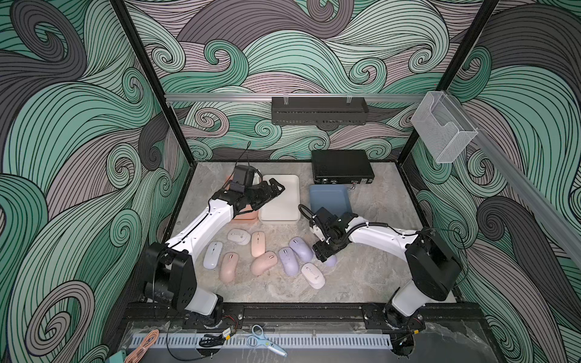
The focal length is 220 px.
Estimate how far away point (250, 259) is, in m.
0.88
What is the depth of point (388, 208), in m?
1.04
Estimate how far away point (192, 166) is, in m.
1.27
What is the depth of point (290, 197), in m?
1.07
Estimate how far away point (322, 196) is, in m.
1.08
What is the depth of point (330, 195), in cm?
110.0
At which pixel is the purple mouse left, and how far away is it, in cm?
(291, 266), 84.5 cm
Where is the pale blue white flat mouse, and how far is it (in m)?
(210, 260), 0.870 m
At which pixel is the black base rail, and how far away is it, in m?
(299, 315), 0.764 m
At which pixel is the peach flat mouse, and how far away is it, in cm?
(258, 238), 91.9 cm
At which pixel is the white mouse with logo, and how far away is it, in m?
(311, 273), 0.820 m
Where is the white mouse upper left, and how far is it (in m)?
(242, 237), 0.915 m
